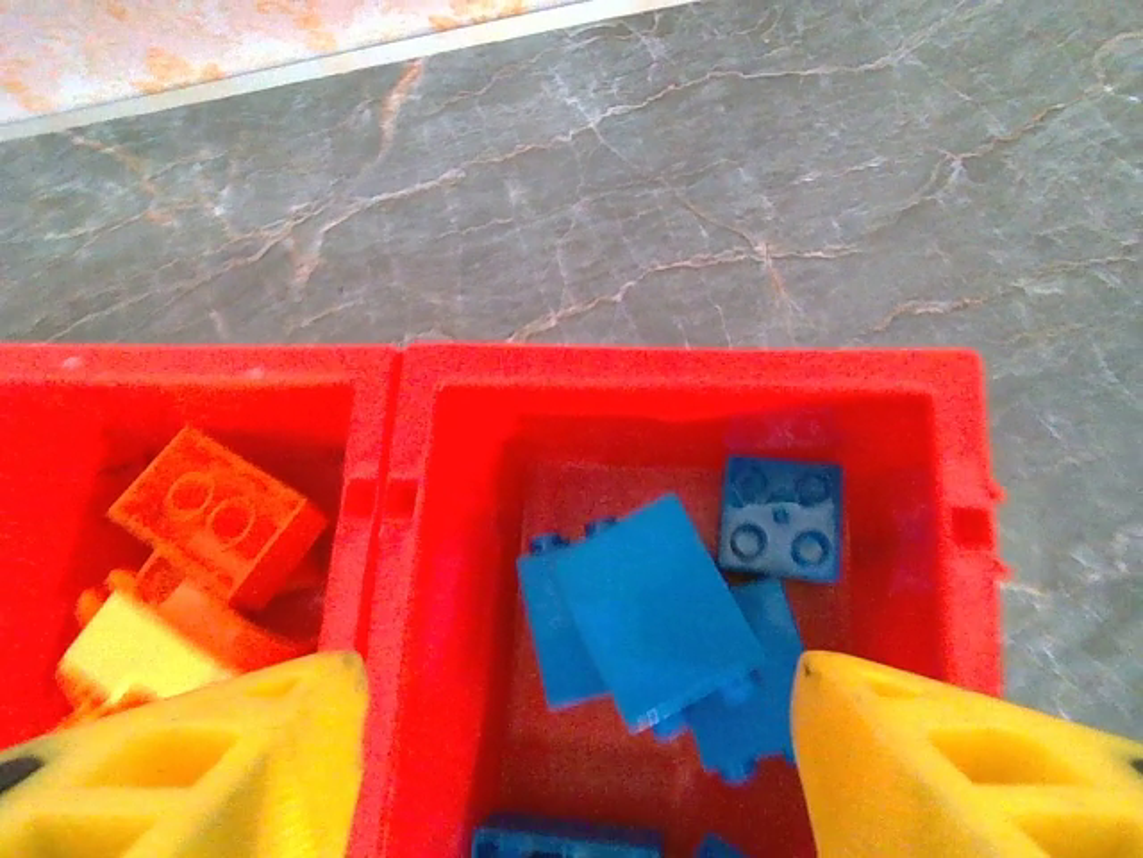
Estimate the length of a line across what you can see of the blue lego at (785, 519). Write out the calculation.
Real size ≈ 3.1 cm
Endpoints: (721, 514), (840, 524)
Size in pixels = √((840 − 721)² + (524 − 514)²) = 119 px
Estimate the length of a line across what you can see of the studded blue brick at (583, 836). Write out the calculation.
Real size ≈ 4.8 cm
Endpoints: (474, 836), (659, 836)
Size in pixels = 659 − 474 = 185 px
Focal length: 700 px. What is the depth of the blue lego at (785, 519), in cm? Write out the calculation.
Distance from the camera = focal length × real size ÷ size in pixels = 700 × 3.1 ÷ 119 = 18.2 cm
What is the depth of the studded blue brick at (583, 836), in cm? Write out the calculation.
Distance from the camera = focal length × real size ÷ size in pixels = 700 × 4.8 ÷ 185 = 18.2 cm
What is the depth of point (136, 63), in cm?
30.6
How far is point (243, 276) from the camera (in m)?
0.265
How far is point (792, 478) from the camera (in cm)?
19.0
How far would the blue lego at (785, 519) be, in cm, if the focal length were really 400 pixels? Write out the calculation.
Distance from the camera = focal length × real size ÷ size in pixels = 400 × 3.1 ÷ 119 = 10.4 cm
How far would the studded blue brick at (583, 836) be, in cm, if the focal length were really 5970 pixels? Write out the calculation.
Distance from the camera = focal length × real size ÷ size in pixels = 5970 × 4.8 ÷ 185 = 154.9 cm
